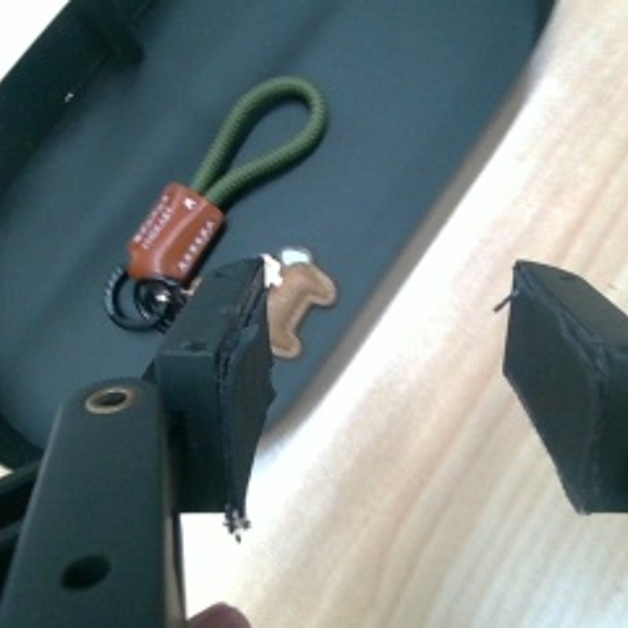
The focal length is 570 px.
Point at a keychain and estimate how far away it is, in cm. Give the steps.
Location: (184, 218)
Edge pixels: (113, 321), (308, 85)
Size in the image = sqrt((308 - 113)**2 + (321 - 85)**2) = 306 px
Physical size ~ 12.2 cm
Depth = focal length * physical size / size in the image = 570 * 12.2 / 306 = 22.7 cm
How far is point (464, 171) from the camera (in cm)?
22.7
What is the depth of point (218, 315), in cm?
8.8
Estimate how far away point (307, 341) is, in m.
0.218
